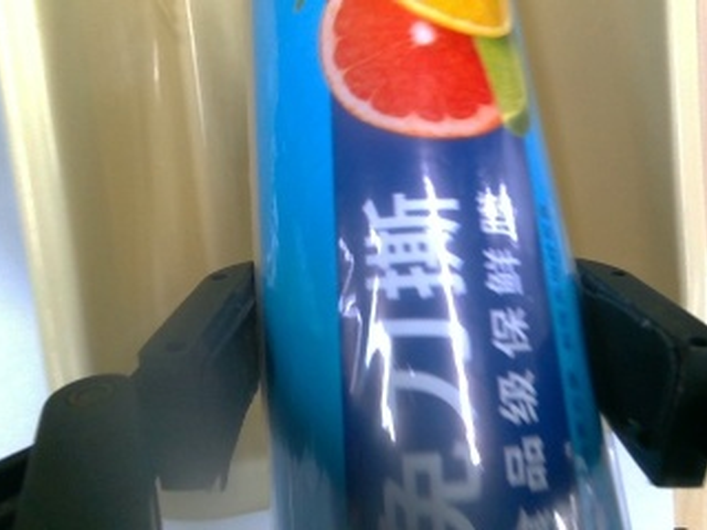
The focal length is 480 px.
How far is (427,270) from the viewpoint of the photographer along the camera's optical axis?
67mm

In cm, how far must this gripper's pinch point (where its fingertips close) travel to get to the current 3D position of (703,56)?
34.1

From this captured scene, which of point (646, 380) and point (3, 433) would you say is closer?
point (646, 380)

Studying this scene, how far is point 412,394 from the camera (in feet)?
0.210

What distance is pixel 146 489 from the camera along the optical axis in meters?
0.051

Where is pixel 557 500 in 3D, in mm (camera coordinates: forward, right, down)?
(67, 29, 34)

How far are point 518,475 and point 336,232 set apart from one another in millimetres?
42

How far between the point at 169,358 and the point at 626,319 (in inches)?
2.89

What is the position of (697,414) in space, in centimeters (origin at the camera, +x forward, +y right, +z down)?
(6.7, 5.0, 2.2)

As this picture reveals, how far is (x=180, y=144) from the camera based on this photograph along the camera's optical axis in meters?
0.245

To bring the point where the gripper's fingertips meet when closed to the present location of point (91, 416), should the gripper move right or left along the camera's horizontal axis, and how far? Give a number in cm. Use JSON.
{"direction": "left", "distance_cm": 4.5}

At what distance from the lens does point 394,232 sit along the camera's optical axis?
0.226 ft

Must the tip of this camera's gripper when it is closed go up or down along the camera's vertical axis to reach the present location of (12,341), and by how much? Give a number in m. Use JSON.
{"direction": "down", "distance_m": 0.030}

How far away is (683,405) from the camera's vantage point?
2.63 inches

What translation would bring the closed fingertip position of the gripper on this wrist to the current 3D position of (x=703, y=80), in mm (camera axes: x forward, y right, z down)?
(207, 228, -135)

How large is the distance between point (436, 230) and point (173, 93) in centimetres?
21.8

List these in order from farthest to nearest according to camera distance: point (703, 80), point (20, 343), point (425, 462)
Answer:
point (703, 80) > point (20, 343) > point (425, 462)

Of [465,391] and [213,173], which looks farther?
[213,173]

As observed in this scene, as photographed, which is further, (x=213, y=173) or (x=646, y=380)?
(x=213, y=173)

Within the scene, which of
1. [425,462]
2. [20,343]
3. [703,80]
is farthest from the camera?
[703,80]

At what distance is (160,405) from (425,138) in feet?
0.180

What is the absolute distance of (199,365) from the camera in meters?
0.071

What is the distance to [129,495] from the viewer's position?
0.049 meters

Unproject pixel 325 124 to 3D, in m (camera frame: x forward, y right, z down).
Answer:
(0.074, -0.004, -0.021)

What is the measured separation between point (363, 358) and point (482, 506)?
26mm

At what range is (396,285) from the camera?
67 millimetres

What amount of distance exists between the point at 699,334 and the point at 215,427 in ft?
0.245
